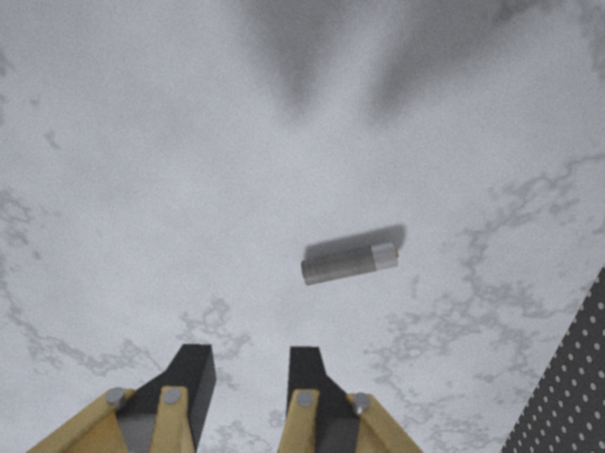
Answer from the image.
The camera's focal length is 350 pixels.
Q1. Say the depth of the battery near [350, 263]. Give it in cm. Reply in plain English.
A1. Looking through the camera, the battery near [350, 263] is about 18.3 cm away.

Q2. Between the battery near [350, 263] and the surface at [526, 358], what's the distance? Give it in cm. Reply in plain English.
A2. Measured point to point, the battery near [350, 263] and the surface at [526, 358] are 14.4 cm apart.

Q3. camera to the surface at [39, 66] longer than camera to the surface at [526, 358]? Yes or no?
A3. No.

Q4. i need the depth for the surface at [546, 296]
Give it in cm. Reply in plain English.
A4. The distance from the camera to the surface at [546, 296] comes out to 20.4 cm.

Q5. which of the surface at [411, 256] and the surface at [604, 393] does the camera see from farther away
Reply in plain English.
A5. Looking at the surface at [411, 256] and the surface at [604, 393], the one further back is the surface at [604, 393].

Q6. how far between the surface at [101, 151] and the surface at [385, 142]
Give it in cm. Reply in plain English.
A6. As the crow flies, the surface at [101, 151] to the surface at [385, 142] is 13.7 cm.

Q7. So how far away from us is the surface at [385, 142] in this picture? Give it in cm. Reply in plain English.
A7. Relative to the camera, the surface at [385, 142] sits at a depth of 16.5 cm.

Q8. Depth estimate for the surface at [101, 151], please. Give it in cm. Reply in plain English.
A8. The surface at [101, 151] has a depth from the camera of 17.3 cm.

